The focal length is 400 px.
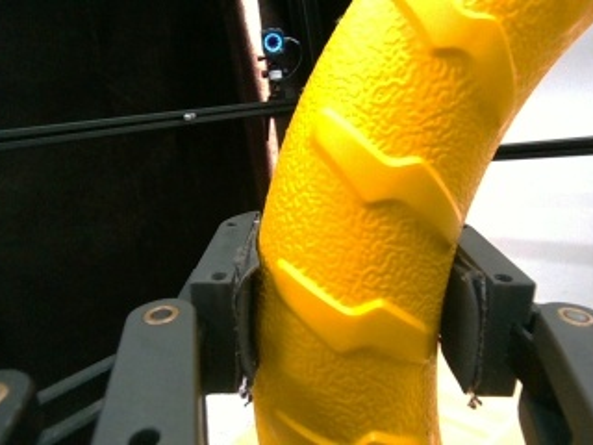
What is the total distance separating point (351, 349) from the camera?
0.232ft

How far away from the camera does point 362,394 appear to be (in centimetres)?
7.3

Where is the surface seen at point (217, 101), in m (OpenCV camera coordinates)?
(-0.235, -0.363, 1.212)

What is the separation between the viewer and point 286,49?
129.2cm

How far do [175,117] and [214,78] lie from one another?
0.237 m

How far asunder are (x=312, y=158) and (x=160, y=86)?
113.8cm

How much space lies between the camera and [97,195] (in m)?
1.006

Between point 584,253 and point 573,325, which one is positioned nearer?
point 573,325

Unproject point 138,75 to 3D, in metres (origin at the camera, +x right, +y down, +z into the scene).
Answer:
(-0.407, -0.379, 1.045)

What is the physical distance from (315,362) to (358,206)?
0.097ft

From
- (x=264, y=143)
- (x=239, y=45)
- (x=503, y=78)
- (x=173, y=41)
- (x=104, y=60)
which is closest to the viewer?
(x=503, y=78)

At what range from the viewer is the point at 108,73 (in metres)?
0.996

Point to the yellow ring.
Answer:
(362,230)

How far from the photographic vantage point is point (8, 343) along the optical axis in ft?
3.013

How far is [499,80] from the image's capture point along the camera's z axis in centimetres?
6.2

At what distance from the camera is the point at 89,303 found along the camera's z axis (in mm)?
1019

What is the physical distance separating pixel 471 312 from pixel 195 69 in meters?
1.215

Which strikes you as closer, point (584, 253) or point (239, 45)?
point (239, 45)
